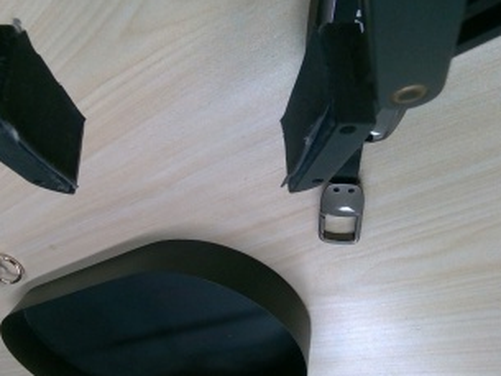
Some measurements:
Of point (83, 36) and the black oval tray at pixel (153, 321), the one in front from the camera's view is point (83, 36).
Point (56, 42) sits 0.169 metres from the camera.
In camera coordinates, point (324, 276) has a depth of 0.220 metres.
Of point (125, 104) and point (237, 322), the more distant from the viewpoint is point (237, 322).
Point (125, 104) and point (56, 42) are 0.044 metres apart.
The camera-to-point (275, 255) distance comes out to 0.219 metres.
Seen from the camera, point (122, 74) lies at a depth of 0.172 metres.
